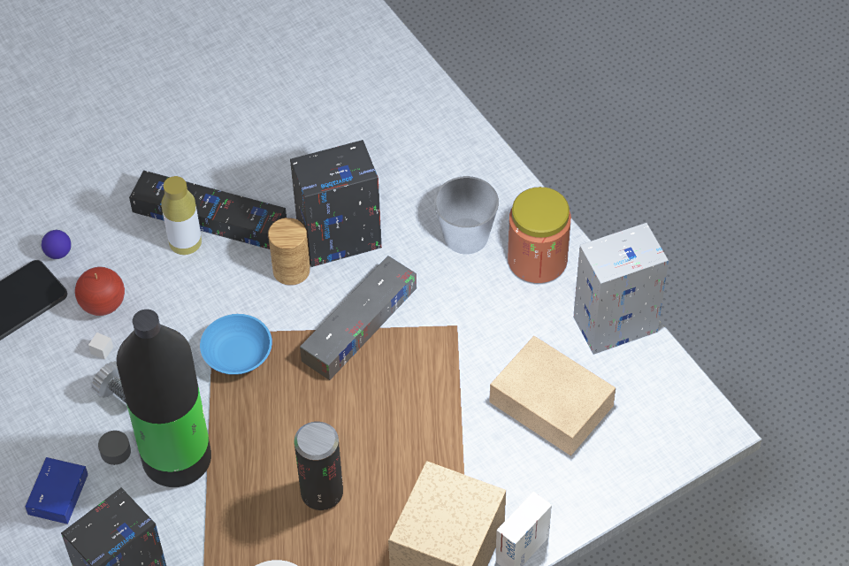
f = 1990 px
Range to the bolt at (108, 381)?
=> Close to 8.3 feet.
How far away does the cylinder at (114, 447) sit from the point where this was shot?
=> Close to 8.2 feet.
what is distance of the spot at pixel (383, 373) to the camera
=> I'd say 8.5 feet.
